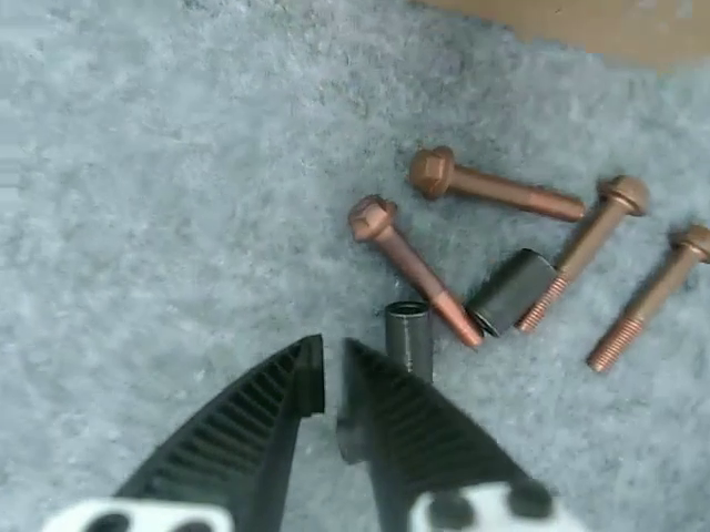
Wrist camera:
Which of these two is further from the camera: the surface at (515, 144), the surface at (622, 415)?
surface at (622, 415)
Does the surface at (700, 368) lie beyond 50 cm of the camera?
no
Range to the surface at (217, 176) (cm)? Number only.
17.9
